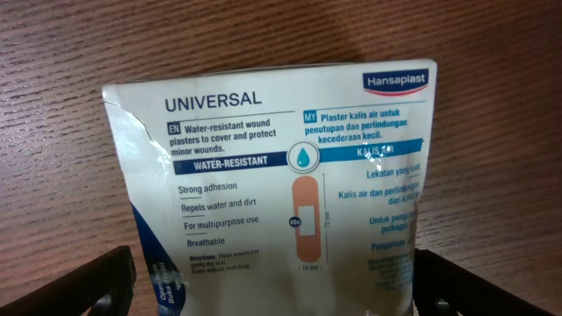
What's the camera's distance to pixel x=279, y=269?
8.2 cm
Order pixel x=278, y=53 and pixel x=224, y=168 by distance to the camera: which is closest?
Pixel x=224, y=168
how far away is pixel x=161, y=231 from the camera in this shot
7.8 cm
